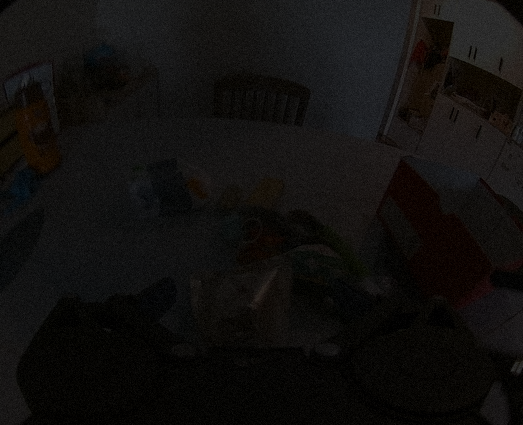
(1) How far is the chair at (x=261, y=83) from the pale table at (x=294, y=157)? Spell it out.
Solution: seventy-four centimetres
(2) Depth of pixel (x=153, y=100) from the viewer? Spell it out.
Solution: ninety-nine centimetres
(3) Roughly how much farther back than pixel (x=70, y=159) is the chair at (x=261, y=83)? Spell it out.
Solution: sixty-one centimetres
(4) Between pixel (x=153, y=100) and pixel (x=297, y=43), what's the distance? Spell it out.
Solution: seventy-six centimetres
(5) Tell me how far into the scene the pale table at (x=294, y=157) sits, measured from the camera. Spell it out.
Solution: forty-seven centimetres
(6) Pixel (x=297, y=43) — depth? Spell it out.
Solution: ninety-five centimetres
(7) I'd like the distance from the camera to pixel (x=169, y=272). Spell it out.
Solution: twenty-five centimetres
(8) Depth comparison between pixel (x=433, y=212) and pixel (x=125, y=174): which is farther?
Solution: pixel (x=125, y=174)
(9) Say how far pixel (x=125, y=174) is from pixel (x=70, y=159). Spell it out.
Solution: eighteen centimetres
